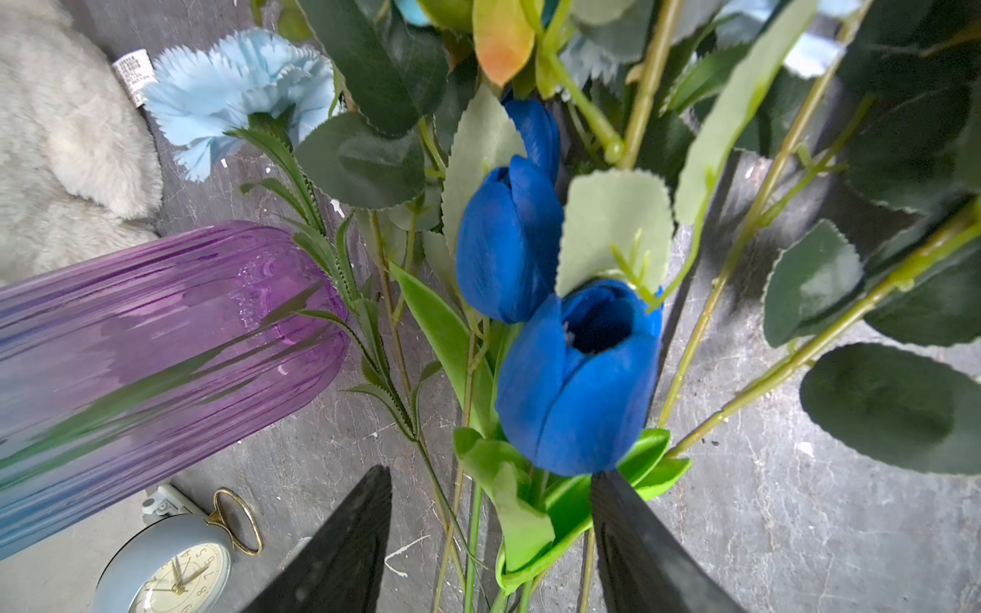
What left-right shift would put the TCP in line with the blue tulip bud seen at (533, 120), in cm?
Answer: 1.4 cm to the right
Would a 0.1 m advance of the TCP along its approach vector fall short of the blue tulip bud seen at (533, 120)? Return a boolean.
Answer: False
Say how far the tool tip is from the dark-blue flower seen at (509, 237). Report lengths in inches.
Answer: About 2.5 in
